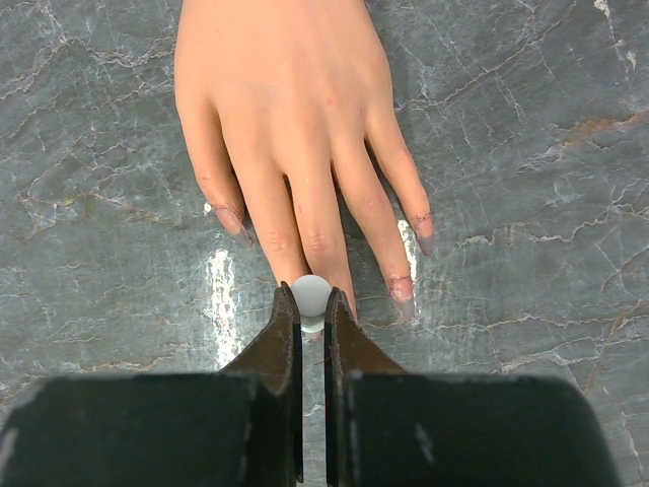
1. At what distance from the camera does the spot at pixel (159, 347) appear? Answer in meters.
~0.201 meters
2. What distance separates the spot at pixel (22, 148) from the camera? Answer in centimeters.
~19.4 centimeters
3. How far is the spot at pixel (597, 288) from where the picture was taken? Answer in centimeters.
~17.9 centimeters
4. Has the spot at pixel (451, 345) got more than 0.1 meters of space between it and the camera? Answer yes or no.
yes
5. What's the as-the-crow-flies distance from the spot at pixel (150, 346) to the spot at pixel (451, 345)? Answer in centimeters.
~15.0 centimeters
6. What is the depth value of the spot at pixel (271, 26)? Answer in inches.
~5.4 inches
